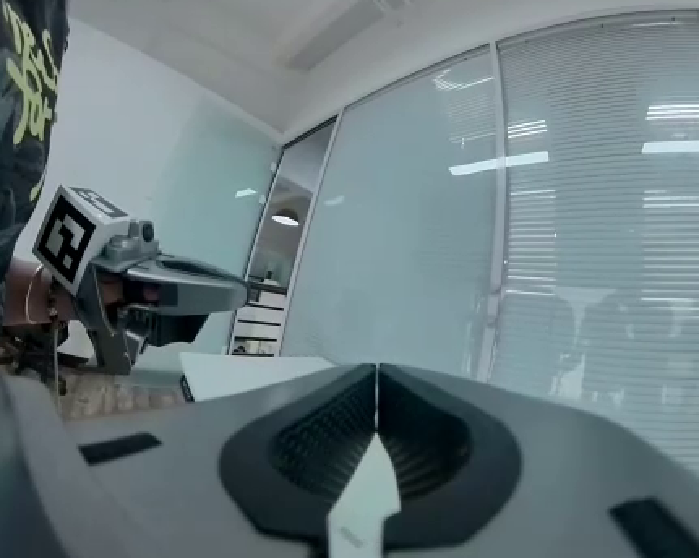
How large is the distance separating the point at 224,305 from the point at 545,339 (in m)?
0.73

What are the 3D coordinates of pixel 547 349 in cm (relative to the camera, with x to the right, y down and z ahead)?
(51.9, 20.5, 53.1)

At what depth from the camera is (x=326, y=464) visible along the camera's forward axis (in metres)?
0.08

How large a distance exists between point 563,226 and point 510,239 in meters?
0.17

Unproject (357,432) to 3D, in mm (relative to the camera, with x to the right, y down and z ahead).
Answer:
(2, 64, 95)

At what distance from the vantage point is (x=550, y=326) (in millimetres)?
535

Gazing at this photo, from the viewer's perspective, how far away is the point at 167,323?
17.8cm

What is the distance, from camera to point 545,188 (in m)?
0.59

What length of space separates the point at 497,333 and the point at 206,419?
0.75 metres

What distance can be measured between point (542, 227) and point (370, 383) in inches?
30.06

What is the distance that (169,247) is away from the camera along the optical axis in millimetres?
1684

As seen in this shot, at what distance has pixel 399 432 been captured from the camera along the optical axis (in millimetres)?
91

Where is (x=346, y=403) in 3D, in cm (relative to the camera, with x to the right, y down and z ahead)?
(-0.2, 4.5, 8.7)

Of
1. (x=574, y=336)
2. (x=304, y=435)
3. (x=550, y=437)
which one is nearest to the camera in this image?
(x=550, y=437)

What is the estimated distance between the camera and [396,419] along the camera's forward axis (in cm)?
9.4

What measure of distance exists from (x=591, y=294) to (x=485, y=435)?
72.7 cm

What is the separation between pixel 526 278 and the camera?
1.977 ft

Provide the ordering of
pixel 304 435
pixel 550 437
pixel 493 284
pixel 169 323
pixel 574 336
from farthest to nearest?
pixel 493 284 → pixel 574 336 → pixel 169 323 → pixel 304 435 → pixel 550 437

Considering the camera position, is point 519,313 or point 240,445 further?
point 519,313

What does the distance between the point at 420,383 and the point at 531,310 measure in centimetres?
68.8

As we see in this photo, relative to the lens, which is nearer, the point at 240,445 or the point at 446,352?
the point at 240,445

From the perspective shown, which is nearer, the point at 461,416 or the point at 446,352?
the point at 461,416

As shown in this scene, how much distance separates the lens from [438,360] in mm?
745
